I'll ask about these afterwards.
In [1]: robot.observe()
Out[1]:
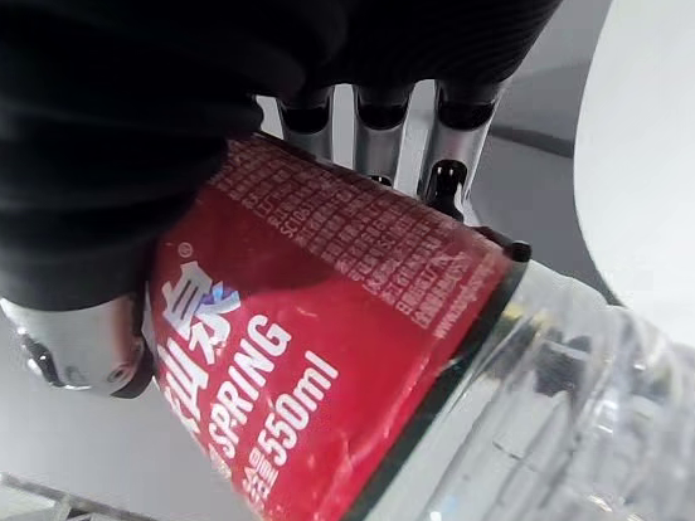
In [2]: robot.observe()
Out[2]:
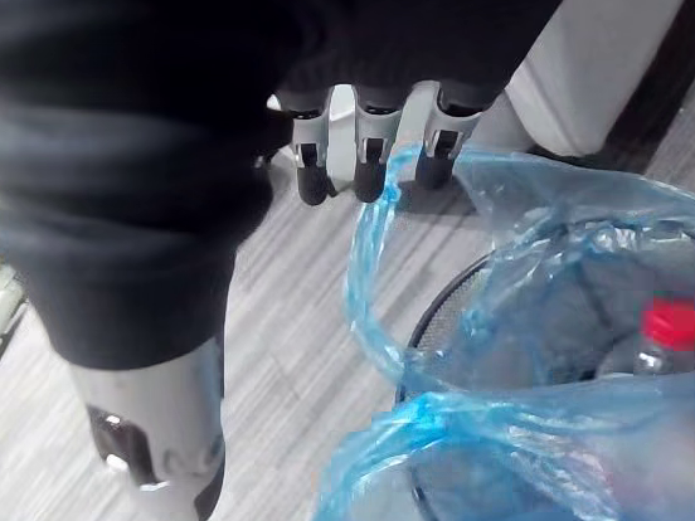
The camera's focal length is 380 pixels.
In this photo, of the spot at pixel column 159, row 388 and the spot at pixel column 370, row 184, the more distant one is the spot at pixel column 370, row 184.
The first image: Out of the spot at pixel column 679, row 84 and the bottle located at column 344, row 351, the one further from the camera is the spot at pixel column 679, row 84.
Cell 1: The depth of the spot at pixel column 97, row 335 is 7.6 centimeters.
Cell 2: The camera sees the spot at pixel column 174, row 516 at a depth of 7.2 centimeters.
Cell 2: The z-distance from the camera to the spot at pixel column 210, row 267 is 5.8 centimeters.
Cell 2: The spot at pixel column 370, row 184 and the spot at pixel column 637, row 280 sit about 18.0 centimeters from each other.
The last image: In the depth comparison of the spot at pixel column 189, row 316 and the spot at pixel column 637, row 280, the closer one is the spot at pixel column 189, row 316.
